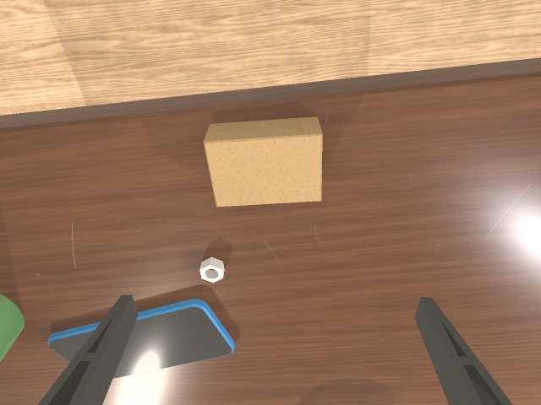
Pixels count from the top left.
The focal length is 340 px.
the phone at pixel column 159, row 338 depth estimate = 29.8 centimetres
est. distance the phone at pixel column 159, row 338 to the nut at pixel column 211, row 273 = 9.2 centimetres
camera proximity the nut at pixel column 211, row 273 vs the box at pixel column 265, row 161 = the box
distant one of pixel column 510, row 298, pixel column 139, row 77 = pixel column 139, row 77
